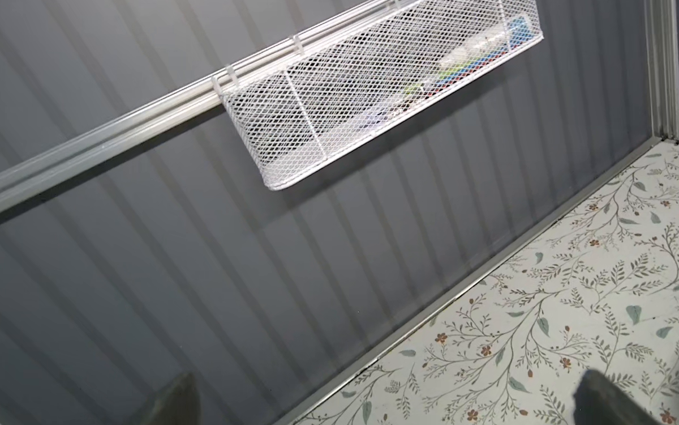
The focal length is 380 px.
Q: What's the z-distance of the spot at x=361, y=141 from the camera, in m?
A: The camera is 0.424 m from the spot at x=361, y=141.
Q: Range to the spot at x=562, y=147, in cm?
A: Approximately 68.8 cm.
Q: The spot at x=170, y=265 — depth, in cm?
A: It's about 53.9 cm away.
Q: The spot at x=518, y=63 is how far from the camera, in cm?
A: Roughly 59.7 cm.
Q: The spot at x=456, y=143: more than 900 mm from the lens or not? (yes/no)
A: No
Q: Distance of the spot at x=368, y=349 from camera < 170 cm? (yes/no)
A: Yes
